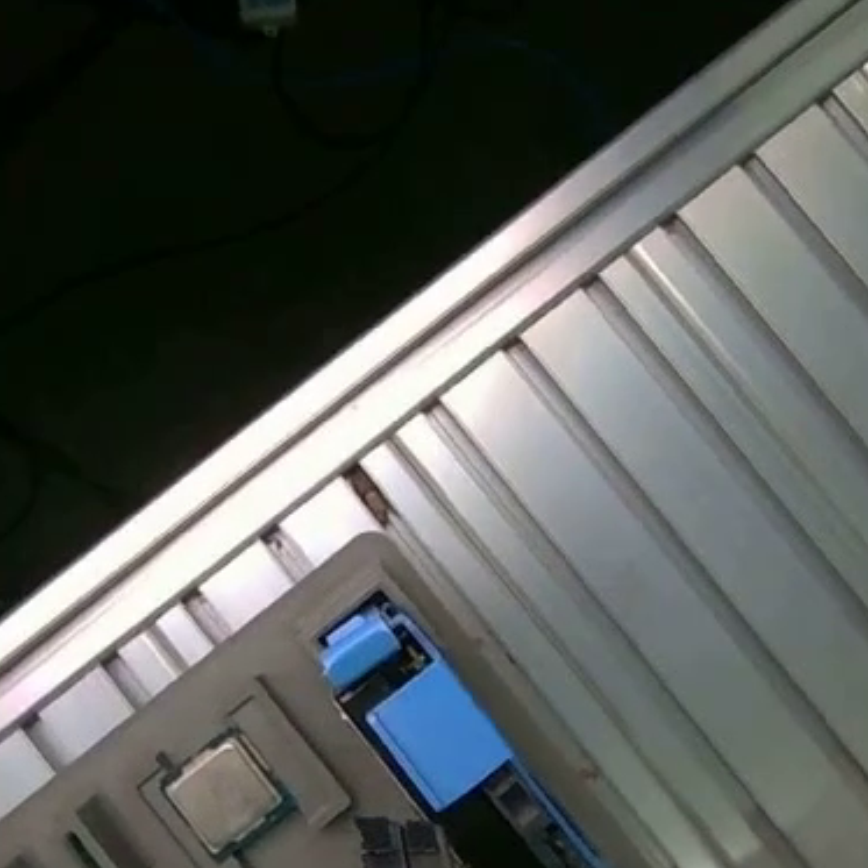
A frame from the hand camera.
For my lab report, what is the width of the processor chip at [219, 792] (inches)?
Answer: Roughly 1.3 in.
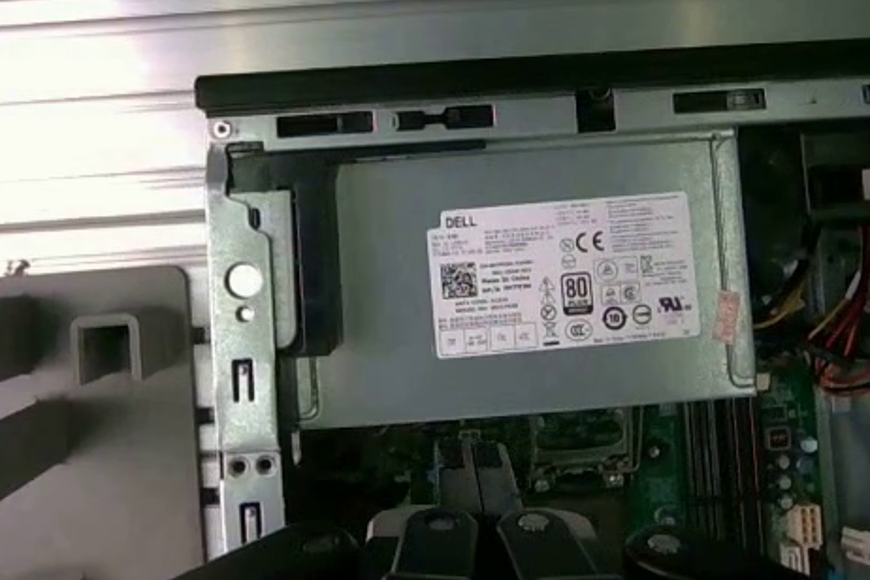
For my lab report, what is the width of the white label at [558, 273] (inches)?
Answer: Roughly 1.7 in.
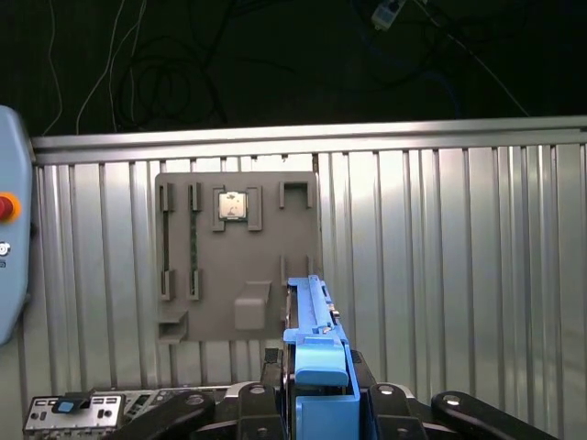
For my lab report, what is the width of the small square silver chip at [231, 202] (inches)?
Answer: Roughly 1.4 in.
